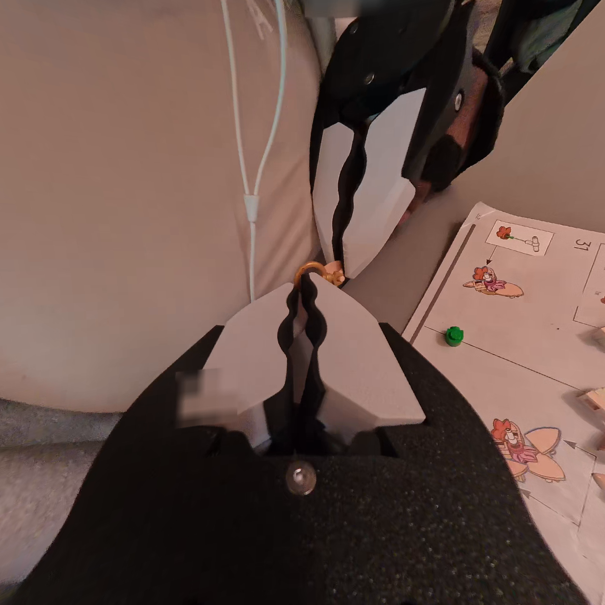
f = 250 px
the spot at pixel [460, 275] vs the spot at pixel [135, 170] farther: the spot at pixel [460, 275]
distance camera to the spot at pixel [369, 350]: 8 centimeters
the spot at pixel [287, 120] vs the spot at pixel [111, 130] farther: the spot at pixel [287, 120]
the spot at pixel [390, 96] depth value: 13 centimeters
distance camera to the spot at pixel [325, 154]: 15 centimeters
